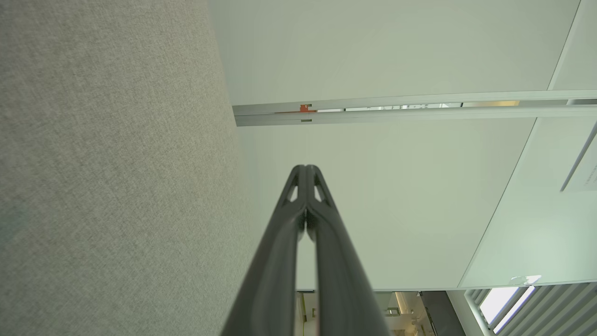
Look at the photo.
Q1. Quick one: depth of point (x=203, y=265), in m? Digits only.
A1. 0.285

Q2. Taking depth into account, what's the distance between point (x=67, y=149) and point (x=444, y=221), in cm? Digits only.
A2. 101.0

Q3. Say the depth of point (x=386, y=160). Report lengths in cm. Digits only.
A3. 73.6

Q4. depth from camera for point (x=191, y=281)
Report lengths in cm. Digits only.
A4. 25.8

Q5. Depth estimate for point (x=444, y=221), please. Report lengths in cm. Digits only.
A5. 84.6

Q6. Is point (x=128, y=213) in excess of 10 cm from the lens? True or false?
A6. true

